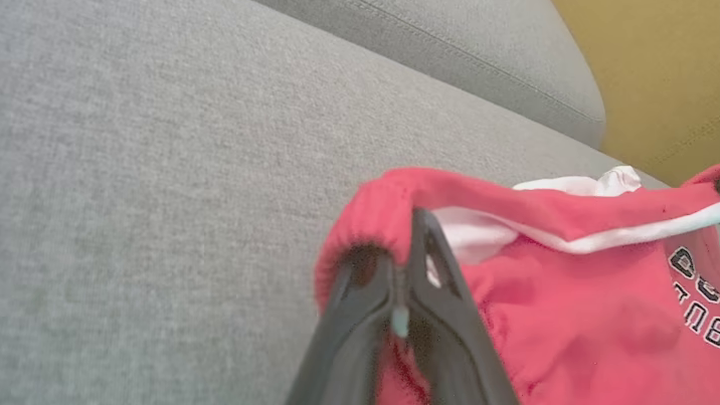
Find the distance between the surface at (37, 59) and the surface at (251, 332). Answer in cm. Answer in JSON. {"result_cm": 11.2}
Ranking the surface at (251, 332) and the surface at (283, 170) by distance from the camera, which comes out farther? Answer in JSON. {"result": "surface at (283, 170)"}
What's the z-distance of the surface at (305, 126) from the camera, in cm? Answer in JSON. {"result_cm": 22.0}
